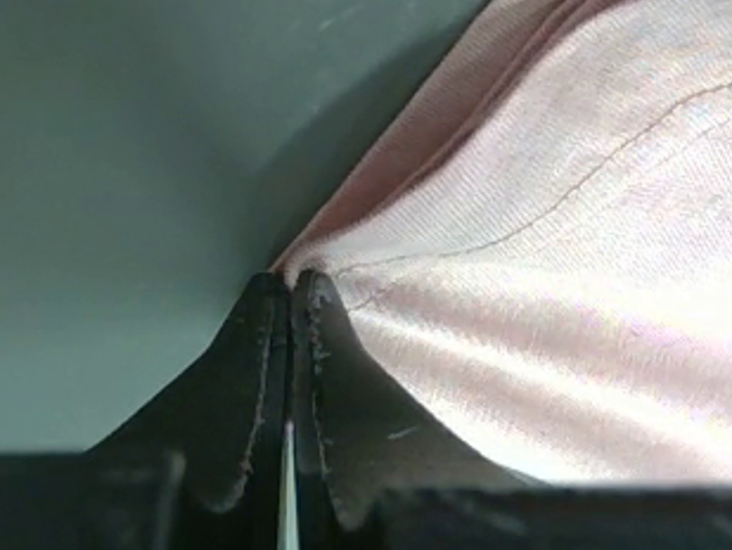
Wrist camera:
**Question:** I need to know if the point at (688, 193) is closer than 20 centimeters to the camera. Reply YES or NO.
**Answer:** YES

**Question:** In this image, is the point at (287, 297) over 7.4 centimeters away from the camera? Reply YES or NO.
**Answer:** YES

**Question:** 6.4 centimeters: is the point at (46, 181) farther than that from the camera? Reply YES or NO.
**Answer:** YES

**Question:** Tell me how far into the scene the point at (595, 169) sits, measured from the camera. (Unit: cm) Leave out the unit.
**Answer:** 14.6

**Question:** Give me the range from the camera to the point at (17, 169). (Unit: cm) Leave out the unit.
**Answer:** 12.7

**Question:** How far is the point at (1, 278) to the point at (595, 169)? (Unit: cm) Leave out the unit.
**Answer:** 9.3

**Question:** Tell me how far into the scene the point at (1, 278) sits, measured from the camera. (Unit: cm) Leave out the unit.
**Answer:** 13.7

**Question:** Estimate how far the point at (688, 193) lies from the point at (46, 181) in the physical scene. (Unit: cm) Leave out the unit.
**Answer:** 9.9

